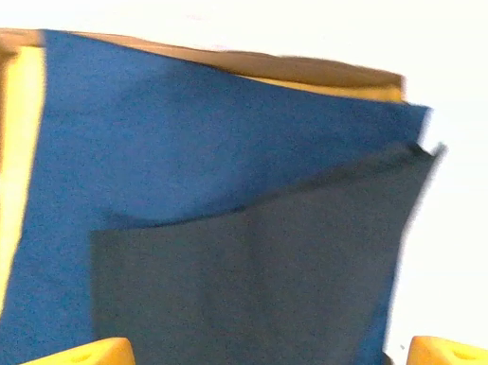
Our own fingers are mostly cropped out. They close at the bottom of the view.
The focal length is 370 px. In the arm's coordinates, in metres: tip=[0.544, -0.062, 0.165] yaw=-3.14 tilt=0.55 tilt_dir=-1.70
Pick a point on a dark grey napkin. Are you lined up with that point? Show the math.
Dark grey napkin: pixel (244, 307)
Spot straight below the gripper: (253, 303)
Gap right in the picture ≈ -0.004 m
Gap up in the picture ≈ -0.002 m
Picture right, in the arm's axes = (cos(yaw), sin(yaw)) = (cos(-3.14), sin(-3.14)) = (-1.000, -0.002)
Picture up, in the arm's axes = (-sin(yaw), cos(yaw)) = (0.002, -1.000)
Move = gap right · picture right + gap up · picture up = -0.004 · (-1.000, -0.002) + (-0.002) · (0.002, -1.000) = (0.004, 0.002) m
Goal = tip + move = (0.544, -0.062) + (0.004, 0.002) = (0.548, -0.060) m
Length of the move = √(0.004² + 0.002²) = 0.004 m
Lined up (within 0.02 m)? 0.004 < 0.02, so yes
